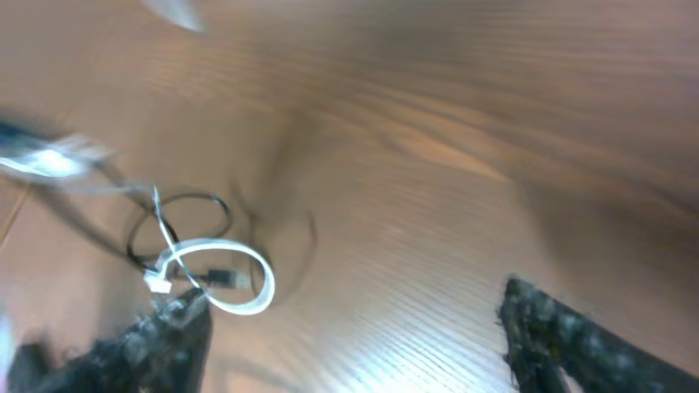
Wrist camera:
Query: Tell me if the spot at pixel <421, 72> is beyond 48 centimeters from the camera.
Result: no
Query: Who's farther from the camera here, the spot at pixel <42, 213> or the spot at pixel <167, 242>? Tell me briefly.
Result: The spot at pixel <42, 213> is deeper.
Query: Give me the range from the camera to the spot at pixel <30, 269>. Tell me briefly.
Result: Depth: 58.8 centimeters.
Query: Depth to the spot at pixel <477, 54>, please. Tell me briefly.
Result: Close to 24.1 centimeters.
Query: Compute the norm of the vector from the spot at pixel <42, 213> to the spot at pixel <421, 72>. Tell me briefly.
Result: 71.7 centimeters or so.
